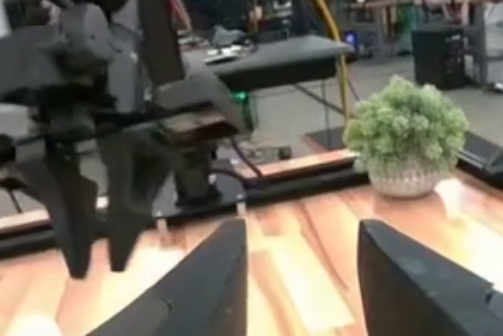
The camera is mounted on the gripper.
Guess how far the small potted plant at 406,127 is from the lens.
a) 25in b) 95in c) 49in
a

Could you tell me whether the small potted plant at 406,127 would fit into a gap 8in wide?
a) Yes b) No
a

